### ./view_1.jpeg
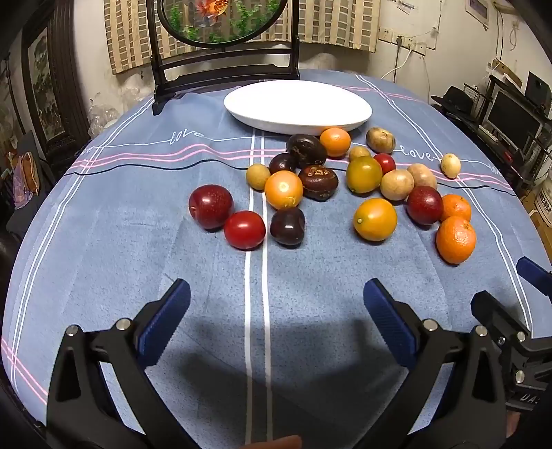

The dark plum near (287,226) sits 163 mm from the camera.
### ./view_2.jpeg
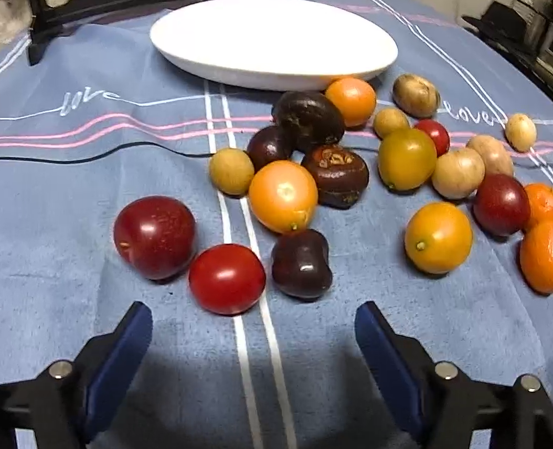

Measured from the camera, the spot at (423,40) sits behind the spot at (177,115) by 149 mm.
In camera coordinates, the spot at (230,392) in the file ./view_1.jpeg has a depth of 98 mm.
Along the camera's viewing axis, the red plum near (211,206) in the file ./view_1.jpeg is 166 mm out.
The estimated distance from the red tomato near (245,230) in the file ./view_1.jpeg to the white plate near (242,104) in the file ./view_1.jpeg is 294 mm.
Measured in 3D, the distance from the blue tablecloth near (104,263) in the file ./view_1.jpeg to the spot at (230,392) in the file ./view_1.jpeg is 165 mm.
